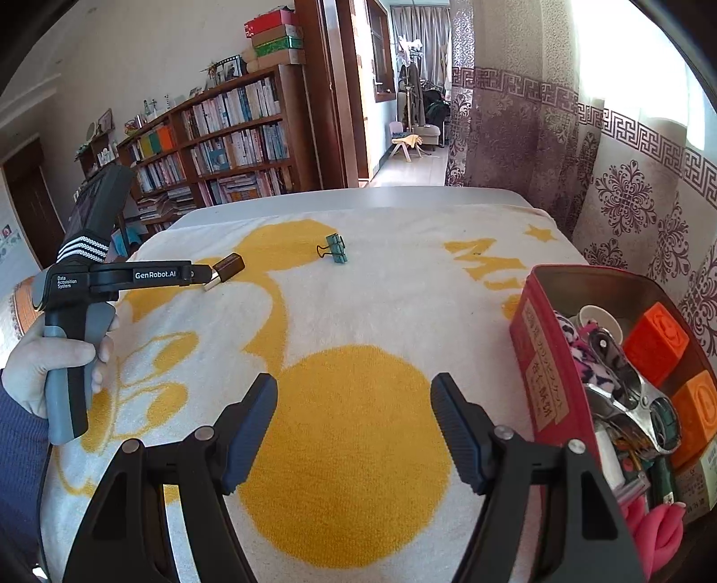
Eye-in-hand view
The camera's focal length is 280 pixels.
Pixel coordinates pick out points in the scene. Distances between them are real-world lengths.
Q: Distance between point column 416, row 140 and point column 270, row 351 please
Spell it out.
A: Three thousand five hundred sixty-seven millimetres.
Q: Give me the range from the camera to the towel located at column 381, row 314. Spell it out.
A: Two hundred thirty-seven millimetres.
Q: Quick one: how much further out is point column 440, row 247 than the red tin located at column 551, row 368? Spell it out.
A: One hundred eighty millimetres.
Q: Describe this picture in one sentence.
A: A table covered with a white and yellow cloth holds a small clip and a red box of odds and ends, while a hand on the left uses a gripper tool to hold a small dark item, with bookshelves and curtains behind.
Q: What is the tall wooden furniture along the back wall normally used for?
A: It is used for storing and displaying books.
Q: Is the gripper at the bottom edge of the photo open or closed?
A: It is open.
